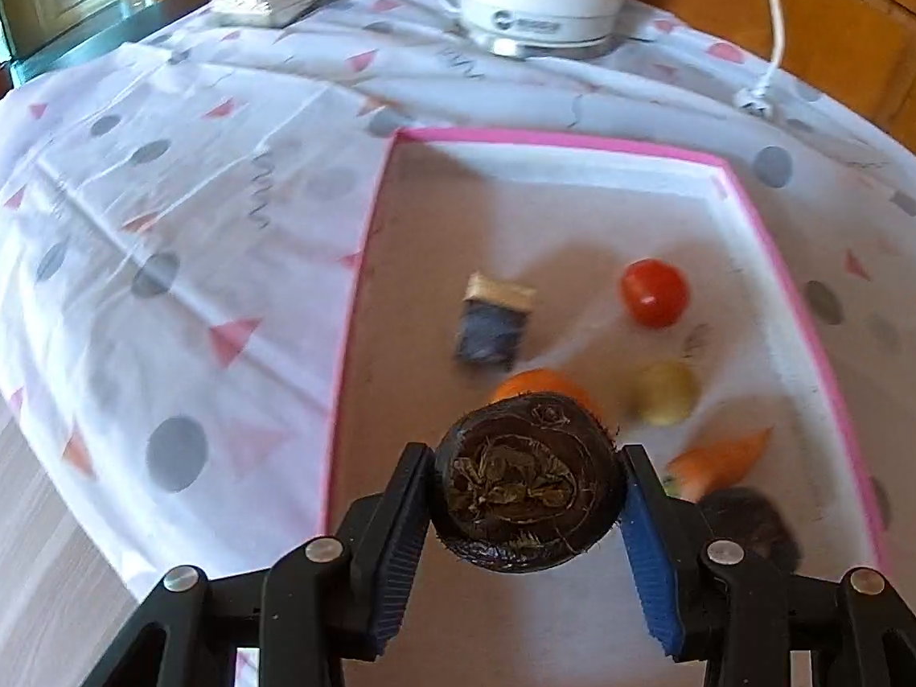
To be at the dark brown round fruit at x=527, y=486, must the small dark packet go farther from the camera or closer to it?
closer

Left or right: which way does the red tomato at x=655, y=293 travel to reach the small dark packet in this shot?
left

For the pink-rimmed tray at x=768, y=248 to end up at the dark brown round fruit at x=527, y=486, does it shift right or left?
left

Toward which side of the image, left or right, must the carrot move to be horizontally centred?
left

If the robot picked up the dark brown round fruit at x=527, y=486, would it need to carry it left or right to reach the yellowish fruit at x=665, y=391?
right

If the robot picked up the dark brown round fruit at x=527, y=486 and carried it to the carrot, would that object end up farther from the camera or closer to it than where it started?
farther

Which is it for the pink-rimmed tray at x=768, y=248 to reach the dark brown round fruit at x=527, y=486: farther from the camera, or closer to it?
closer

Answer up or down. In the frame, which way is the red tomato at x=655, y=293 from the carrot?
up

